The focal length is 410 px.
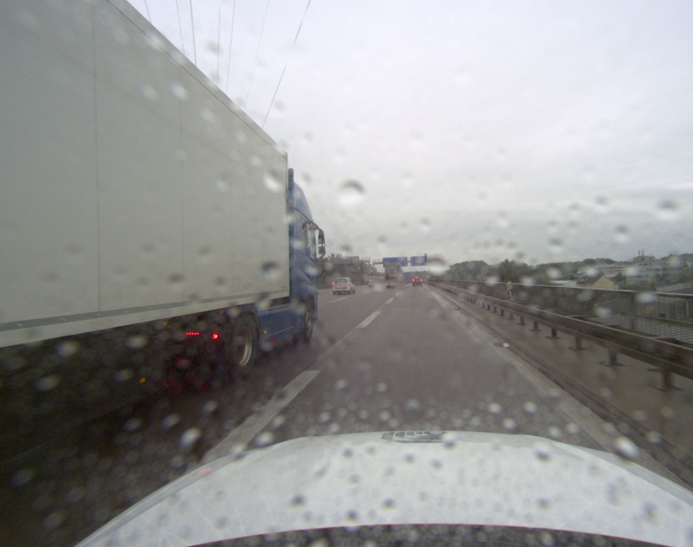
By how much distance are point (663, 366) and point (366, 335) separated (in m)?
7.91

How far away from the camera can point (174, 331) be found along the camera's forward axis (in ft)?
13.3

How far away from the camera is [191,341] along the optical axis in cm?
474

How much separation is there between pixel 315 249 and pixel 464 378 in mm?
5258

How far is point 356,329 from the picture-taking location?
1233cm

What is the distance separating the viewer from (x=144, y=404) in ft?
13.0

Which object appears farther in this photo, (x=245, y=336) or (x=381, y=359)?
(x=381, y=359)

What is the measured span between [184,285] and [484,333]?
7.85 m

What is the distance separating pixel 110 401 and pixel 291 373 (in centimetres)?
348

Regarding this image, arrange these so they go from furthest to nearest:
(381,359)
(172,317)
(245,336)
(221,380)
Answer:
(381,359) > (245,336) > (221,380) > (172,317)

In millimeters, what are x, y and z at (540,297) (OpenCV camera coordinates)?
(6078, 721, 11956)

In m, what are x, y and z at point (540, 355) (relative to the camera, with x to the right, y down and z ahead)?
(3.48, 1.45, 6.84)

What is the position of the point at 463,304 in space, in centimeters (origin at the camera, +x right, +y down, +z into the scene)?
(598, 153, 1985)

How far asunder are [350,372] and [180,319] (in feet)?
9.55

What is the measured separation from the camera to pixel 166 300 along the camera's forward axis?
4450 mm

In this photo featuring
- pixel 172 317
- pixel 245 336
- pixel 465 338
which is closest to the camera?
pixel 172 317

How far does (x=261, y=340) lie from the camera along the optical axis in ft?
23.3

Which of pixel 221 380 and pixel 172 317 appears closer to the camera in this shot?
pixel 172 317

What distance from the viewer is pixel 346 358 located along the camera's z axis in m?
7.98

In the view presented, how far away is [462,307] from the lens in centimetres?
1858

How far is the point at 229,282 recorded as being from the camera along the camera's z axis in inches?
234

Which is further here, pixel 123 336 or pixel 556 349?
pixel 556 349

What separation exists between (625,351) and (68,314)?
5.66m
